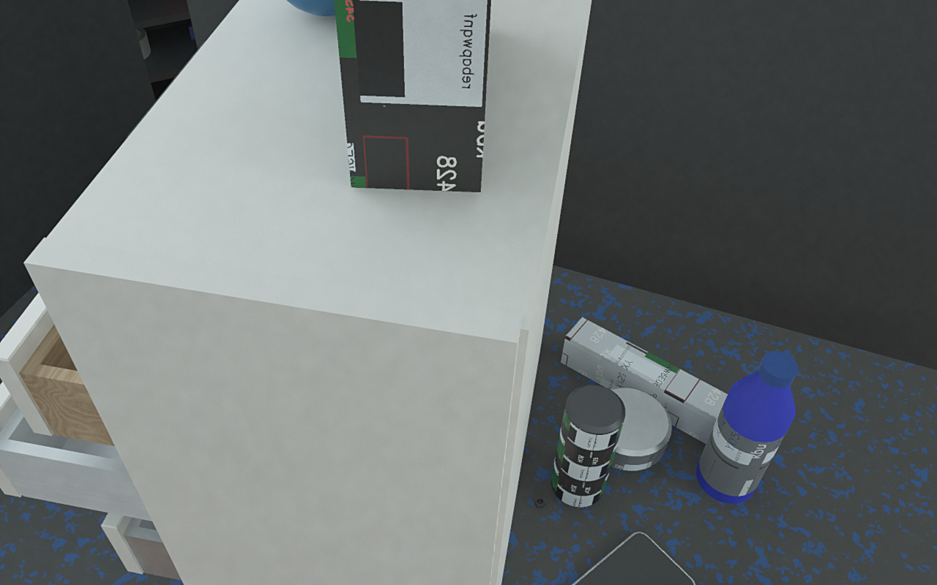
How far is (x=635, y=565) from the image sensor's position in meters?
0.756

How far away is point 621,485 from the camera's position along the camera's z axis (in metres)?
0.823

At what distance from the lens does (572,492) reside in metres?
0.783

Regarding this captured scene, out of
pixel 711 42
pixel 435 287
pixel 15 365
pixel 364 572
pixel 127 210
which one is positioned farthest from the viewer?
pixel 711 42

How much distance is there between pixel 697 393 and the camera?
84.8 cm

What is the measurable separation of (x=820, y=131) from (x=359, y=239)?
759 millimetres

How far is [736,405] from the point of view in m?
0.732

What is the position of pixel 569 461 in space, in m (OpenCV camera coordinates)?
(0.093, 0.154, 0.753)

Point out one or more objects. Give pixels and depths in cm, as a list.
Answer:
- bottle [749, 430]: 72.9 cm
- can [586, 444]: 72.4 cm

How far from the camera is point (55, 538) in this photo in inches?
30.13

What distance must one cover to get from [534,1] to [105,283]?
31.6 cm

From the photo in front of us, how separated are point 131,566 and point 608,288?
0.617 metres

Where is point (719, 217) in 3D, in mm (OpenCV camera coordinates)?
(329, -98, 1078)

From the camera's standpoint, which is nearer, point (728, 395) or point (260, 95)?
point (260, 95)

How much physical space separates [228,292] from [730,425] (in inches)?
21.36

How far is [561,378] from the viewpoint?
3.001 feet

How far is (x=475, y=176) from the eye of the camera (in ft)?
1.242

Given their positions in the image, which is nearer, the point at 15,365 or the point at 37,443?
the point at 15,365
